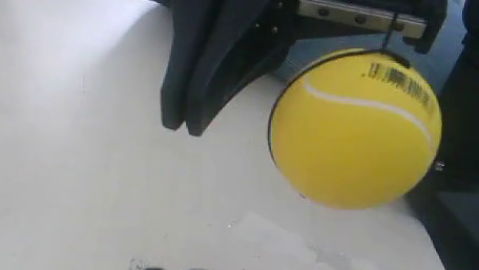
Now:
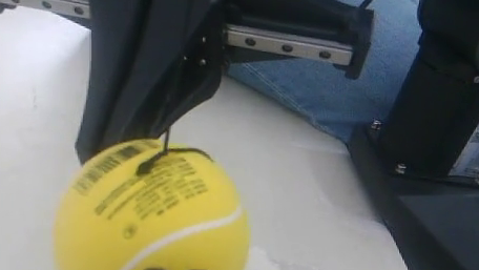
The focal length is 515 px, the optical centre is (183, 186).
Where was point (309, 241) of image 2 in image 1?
[345, 231]
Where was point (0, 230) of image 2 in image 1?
[54, 203]
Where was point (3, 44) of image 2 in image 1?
[54, 33]
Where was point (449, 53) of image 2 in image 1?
out of view
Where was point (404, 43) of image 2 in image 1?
[448, 44]
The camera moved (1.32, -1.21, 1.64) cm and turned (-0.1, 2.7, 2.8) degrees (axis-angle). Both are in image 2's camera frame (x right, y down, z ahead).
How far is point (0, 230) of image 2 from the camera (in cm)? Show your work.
Same point in image 1: (54, 203)
Lens distortion: small
Corrected for the turn = (54, 203) rotated by (0.1, -2.7, -2.8) degrees = (29, 209)
Parallax in x = 29 - 0 = 29 px
Pixels from centre = 29 - 183 = -154 px
Depth = (focal length * move right - pixels from centre * move ahead) / parallax = (515 * 1.32 - (-154) * 1.64) / 29 = (679.8 - (-252.56)) / 29 = 932.36 / 29 = 32.2 cm
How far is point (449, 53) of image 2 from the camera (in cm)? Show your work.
Same point in image 1: out of view, so can't triangulate
Depth by eye: about 38.4 cm
